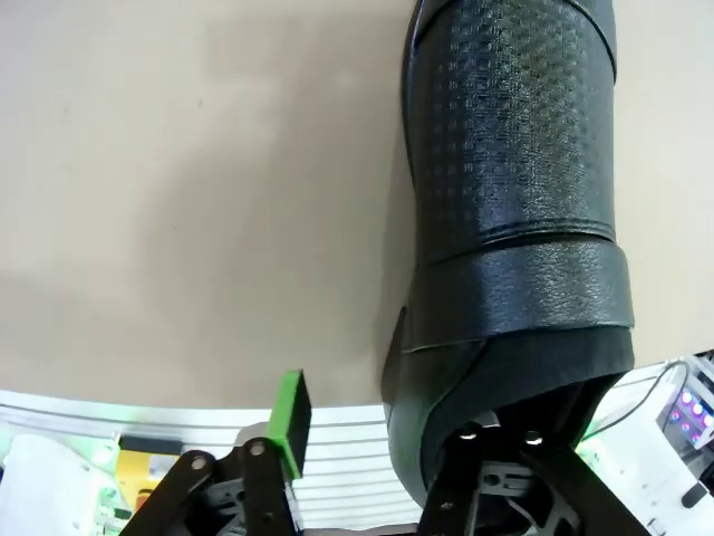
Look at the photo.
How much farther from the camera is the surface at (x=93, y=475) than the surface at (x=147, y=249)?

21.0 cm

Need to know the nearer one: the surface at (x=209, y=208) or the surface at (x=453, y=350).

the surface at (x=453, y=350)

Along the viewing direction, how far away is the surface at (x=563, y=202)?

9.6 cm

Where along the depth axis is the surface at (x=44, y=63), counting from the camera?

10.7 cm

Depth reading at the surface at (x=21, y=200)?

12.9 cm

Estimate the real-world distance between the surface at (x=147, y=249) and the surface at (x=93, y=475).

39.5 cm

